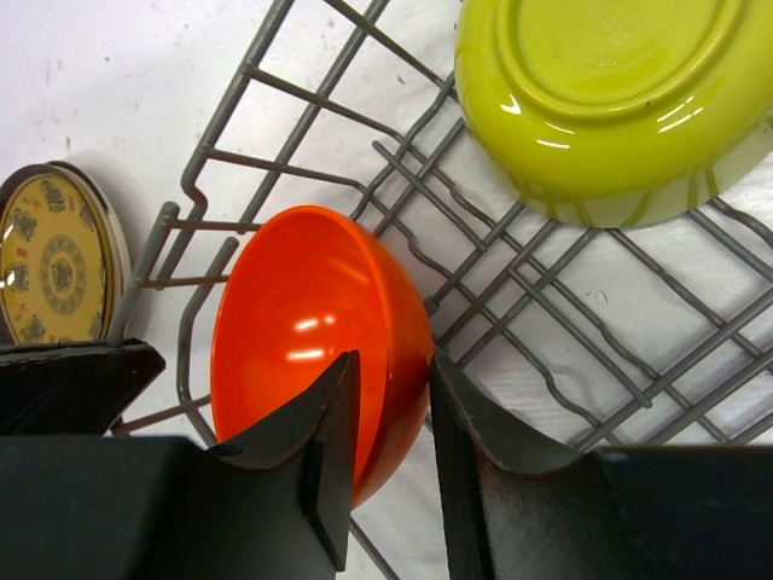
Question: Should a centred tool travel towards or away from the right side of the frame to grab the glossy yellow-green bowl @ (621, 111)?
Answer: towards

Question: Which way should a virtual pan shift the view, left or right, so that the glossy yellow-green bowl @ (621, 111) drifts toward the edge?
Answer: left

